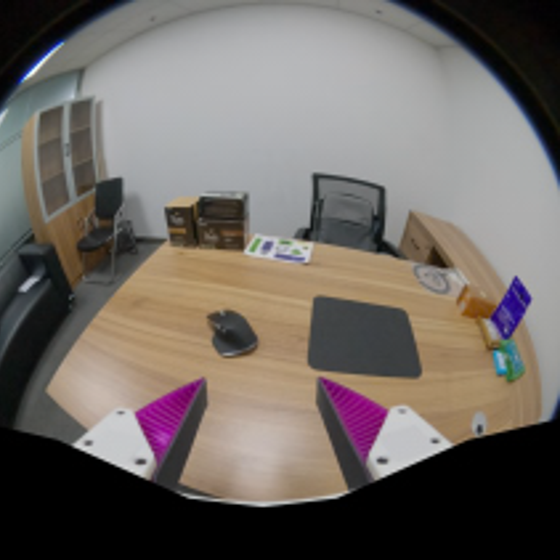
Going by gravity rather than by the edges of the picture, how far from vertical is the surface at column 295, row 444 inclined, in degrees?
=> 90 degrees
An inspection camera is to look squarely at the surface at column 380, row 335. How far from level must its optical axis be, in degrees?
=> 90 degrees
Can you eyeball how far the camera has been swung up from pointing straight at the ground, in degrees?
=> 53 degrees
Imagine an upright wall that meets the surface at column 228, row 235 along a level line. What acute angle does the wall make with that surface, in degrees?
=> 0 degrees
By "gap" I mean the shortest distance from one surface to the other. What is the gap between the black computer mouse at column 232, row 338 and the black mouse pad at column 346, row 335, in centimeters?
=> 9.9 cm
